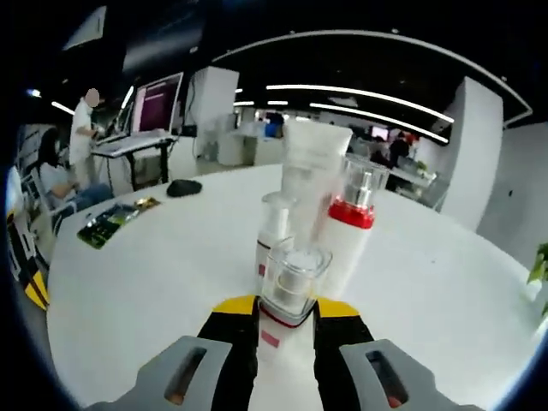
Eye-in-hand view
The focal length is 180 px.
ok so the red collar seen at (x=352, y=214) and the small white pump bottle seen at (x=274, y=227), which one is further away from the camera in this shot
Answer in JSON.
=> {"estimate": "small white pump bottle"}
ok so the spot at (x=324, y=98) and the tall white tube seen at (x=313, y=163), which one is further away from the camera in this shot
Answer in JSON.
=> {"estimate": "spot at (x=324, y=98)"}
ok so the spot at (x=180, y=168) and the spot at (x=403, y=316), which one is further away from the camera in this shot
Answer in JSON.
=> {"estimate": "spot at (x=180, y=168)"}
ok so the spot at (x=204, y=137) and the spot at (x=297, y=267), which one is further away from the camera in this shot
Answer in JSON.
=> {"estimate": "spot at (x=204, y=137)"}
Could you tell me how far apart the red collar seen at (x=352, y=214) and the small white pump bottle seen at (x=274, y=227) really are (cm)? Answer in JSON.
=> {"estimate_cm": 6.4}
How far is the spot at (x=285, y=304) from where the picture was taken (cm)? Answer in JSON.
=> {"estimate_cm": 8.6}
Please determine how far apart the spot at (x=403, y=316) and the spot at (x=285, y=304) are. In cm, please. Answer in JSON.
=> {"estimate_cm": 20.9}
